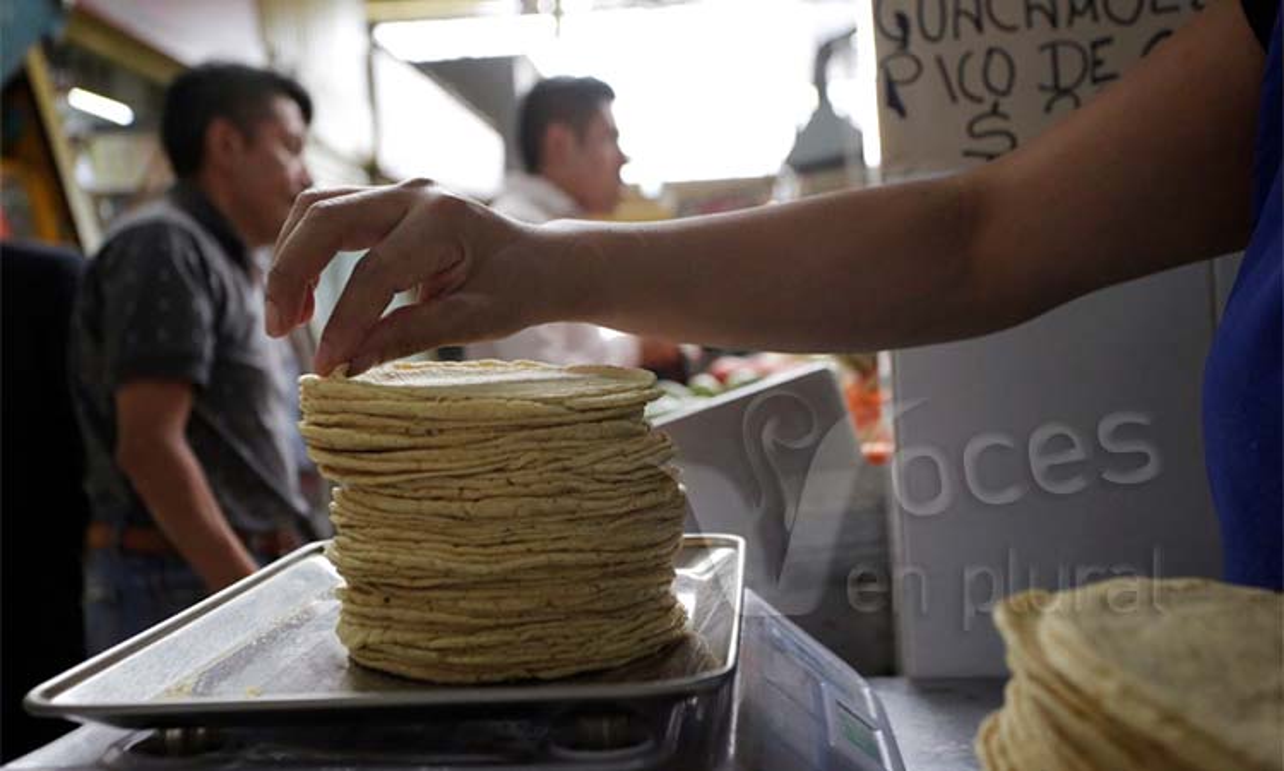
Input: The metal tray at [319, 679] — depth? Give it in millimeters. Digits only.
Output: 749
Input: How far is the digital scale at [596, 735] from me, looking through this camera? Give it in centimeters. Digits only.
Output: 68.6
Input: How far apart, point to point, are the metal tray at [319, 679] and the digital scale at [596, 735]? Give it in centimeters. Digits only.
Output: 13.2
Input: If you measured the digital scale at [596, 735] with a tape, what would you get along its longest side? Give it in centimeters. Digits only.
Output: 34.1
